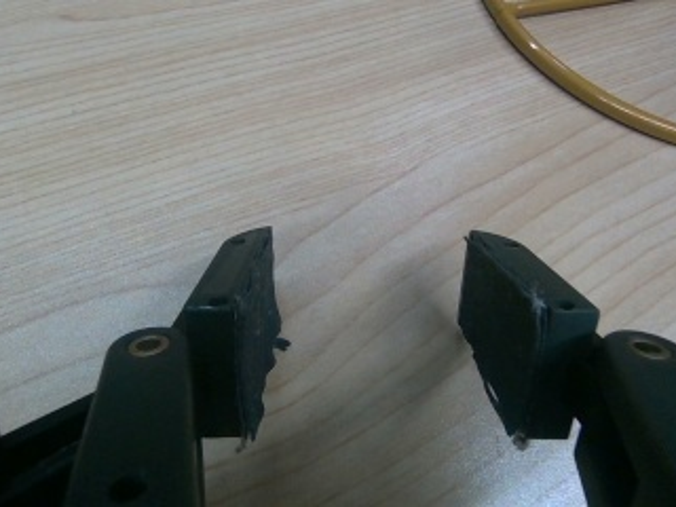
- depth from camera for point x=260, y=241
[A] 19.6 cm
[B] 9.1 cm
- [B] 9.1 cm
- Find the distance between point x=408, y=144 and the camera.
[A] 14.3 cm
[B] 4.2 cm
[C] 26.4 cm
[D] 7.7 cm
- [A] 14.3 cm
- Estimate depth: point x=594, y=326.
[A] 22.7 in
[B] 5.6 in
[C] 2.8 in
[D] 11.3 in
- [C] 2.8 in
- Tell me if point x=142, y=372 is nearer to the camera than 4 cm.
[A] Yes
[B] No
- [B] No
